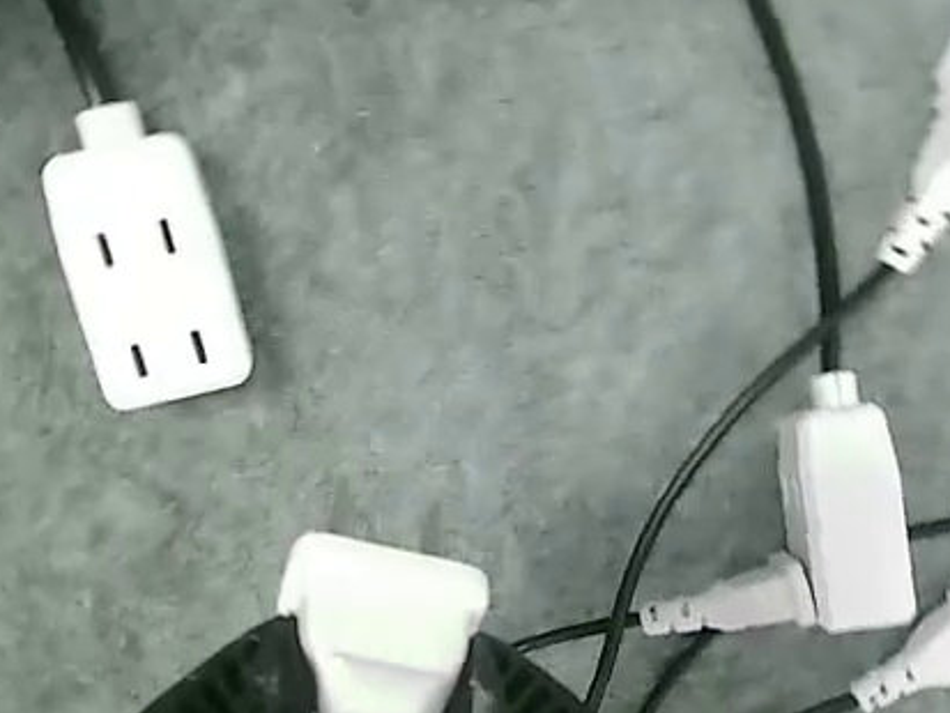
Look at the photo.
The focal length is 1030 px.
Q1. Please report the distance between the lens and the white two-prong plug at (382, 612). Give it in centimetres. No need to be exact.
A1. 13 cm

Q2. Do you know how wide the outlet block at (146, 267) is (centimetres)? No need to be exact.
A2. 3 cm

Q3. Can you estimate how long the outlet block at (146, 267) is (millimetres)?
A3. 56 mm

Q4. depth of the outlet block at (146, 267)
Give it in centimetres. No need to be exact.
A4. 20 cm

